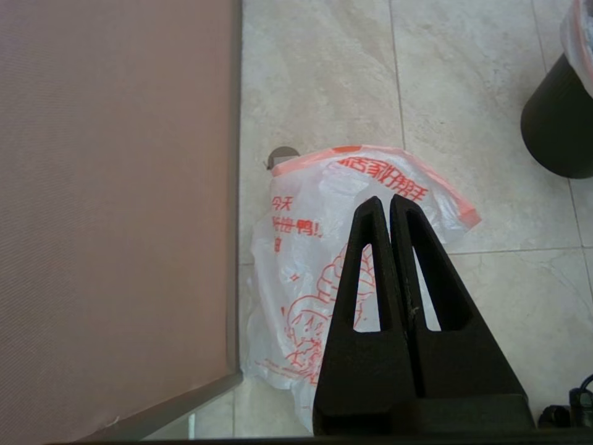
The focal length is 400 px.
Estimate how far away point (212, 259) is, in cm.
53.7
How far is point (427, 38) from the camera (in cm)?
81.4
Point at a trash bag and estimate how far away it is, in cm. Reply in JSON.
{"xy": [330, 180], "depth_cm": 49.9}
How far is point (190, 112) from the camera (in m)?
0.507
